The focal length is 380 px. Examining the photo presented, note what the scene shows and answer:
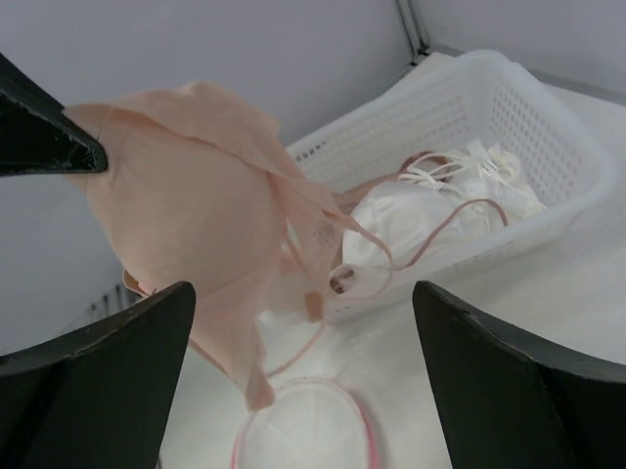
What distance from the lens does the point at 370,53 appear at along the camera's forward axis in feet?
2.317

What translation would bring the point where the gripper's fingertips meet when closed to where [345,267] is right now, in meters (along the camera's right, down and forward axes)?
(0.038, 0.011, 0.255)

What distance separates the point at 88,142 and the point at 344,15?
24.05 inches

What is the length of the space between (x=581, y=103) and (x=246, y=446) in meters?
0.575

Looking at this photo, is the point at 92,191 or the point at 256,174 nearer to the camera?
the point at 92,191

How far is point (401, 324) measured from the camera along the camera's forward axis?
42.2 centimetres

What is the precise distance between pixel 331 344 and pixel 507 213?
9.49 inches

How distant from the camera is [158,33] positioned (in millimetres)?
542

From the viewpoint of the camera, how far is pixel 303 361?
453 mm

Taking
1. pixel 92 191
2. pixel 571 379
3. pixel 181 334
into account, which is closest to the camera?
pixel 571 379

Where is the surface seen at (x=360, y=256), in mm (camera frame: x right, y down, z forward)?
(49, 19, 394)

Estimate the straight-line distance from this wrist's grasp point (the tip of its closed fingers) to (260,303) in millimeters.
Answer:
83

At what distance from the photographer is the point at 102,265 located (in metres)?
0.694

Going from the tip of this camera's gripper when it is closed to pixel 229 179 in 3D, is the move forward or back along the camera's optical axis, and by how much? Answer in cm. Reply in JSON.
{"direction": "forward", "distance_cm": 5.3}

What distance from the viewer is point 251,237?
0.212 metres

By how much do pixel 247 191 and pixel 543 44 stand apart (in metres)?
0.522

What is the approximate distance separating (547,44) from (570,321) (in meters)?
0.384

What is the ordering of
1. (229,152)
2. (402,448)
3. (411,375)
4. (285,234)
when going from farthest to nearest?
(411,375)
(402,448)
(285,234)
(229,152)

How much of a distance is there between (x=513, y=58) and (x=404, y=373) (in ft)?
1.639

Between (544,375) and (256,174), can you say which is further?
(256,174)

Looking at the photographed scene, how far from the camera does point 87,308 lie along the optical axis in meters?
0.725

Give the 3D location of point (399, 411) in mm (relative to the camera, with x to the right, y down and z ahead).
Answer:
(84, 170, 371)

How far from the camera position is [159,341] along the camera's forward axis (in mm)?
115

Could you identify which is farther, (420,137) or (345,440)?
(420,137)

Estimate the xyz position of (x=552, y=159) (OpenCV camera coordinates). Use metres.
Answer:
(0.237, -0.077, 0.376)

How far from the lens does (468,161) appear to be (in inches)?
18.73

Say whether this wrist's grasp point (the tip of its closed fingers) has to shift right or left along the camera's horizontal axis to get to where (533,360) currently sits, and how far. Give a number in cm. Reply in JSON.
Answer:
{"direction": "right", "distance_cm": 4.8}
